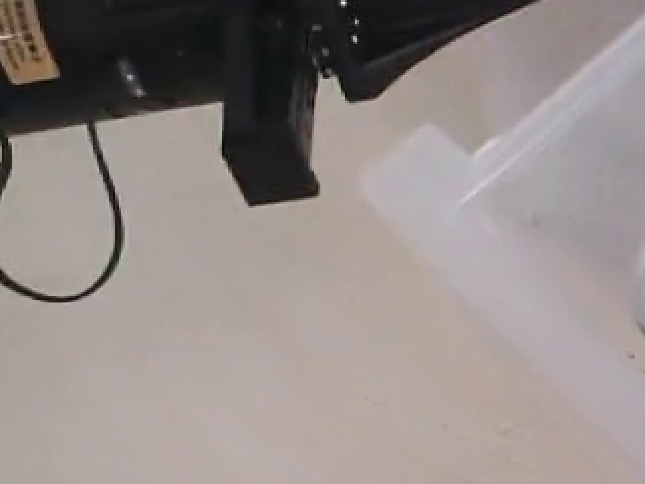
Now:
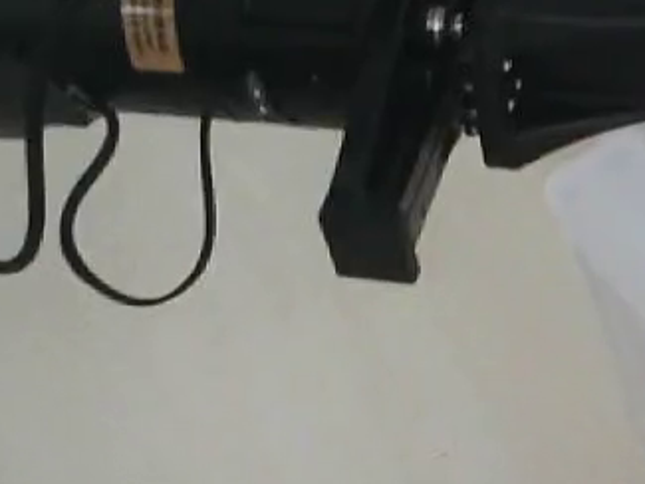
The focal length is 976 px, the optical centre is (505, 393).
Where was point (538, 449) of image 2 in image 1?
[460, 363]
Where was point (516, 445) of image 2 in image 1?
[440, 366]
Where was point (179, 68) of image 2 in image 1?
[55, 74]
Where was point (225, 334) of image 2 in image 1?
[142, 349]
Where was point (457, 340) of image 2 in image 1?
[361, 294]
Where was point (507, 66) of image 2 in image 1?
[343, 3]
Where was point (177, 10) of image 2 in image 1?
[42, 20]
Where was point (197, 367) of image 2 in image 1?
[124, 385]
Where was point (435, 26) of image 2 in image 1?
out of view
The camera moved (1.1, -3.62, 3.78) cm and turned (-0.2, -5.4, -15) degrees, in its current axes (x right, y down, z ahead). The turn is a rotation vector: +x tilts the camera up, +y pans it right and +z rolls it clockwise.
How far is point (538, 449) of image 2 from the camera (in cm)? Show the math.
In image 1: (460, 363)
Lens distortion: small
Corrected for the turn = (460, 363) rotated by (0.2, 5.4, 15) degrees = (561, 361)
Disparity in y = 361 - 449 = -88 px
Pixels from centre = 361 - 393 = -32 px
Depth = (focal length × move down - pixels from centre × move ahead) / disparity = (976 × (-3.62) - (-32) × 3.78) / (-88) = (-3533.12 - (-120.96)) / (-88) = -3412.16 / (-88) = 38.8 cm
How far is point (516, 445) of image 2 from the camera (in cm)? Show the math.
In image 1: (440, 366)
Lens distortion: small
Corrected for the turn = (440, 366) rotated by (0.2, 5.4, 15) degrees = (541, 359)
Disparity in y = 359 - 445 = -86 px
Pixels from centre = 359 - 393 = -34 px
Depth = (focal length × move down - pixels from centre × move ahead) / disparity = (976 × (-3.62) - (-34) × 3.78) / (-86) = (-3533.12 - (-128.52)) / (-86) = -3404.6 / (-86) = 39.6 cm
